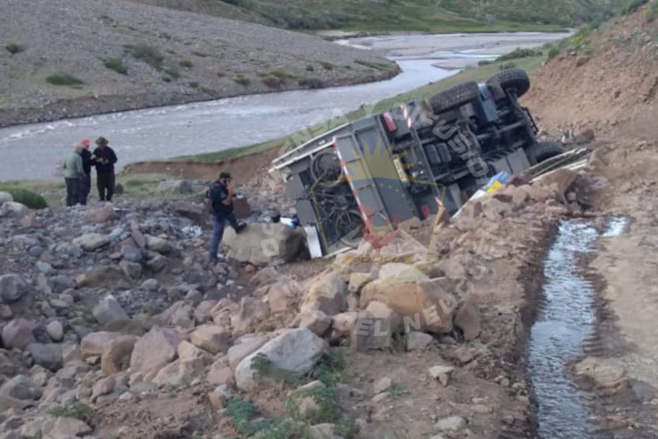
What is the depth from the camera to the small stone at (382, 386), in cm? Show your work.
Edges: (373, 389), (392, 380)
Actual size parallel to the image plane ≈ 15.3 cm
Apparent size = sqrt((392 - 373)^2 + (389 - 380)^2) = 21 px
Focal length ≈ 970 px
Distance from the camera = focal length * actual size / apparent size = 970 * 15.3 / 21 = 706.7 cm
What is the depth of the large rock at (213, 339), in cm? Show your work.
Edges: (190, 339), (231, 339)
Actual size parallel to the image plane ≈ 34.6 cm
Apparent size = 231 - 190 = 41 px
Distance from the camera = focal length * actual size / apparent size = 970 * 34.6 / 41 = 818.6 cm
